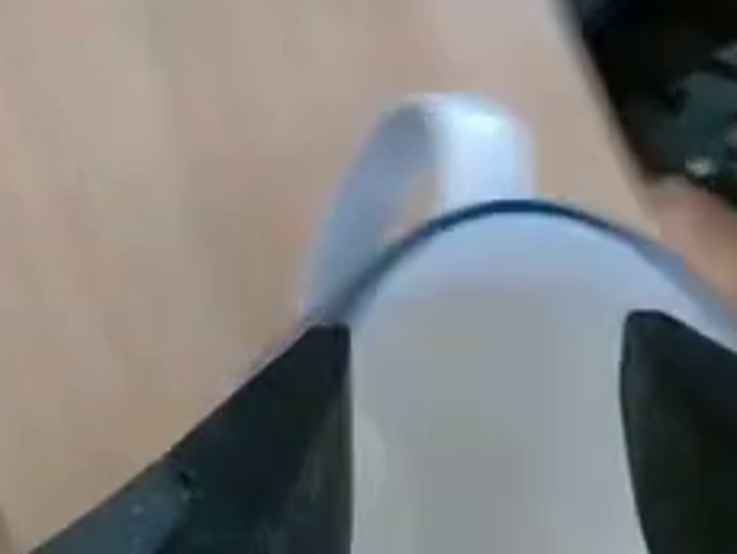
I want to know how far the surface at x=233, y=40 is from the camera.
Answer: 0.270 m from the camera.
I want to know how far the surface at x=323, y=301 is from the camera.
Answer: 0.242 m from the camera.
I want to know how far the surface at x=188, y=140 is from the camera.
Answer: 0.256 m from the camera.
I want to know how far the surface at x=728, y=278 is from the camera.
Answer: 0.519 m from the camera.
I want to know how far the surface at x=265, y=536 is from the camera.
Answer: 0.067 m from the camera.
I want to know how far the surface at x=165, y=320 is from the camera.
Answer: 0.242 m from the camera.
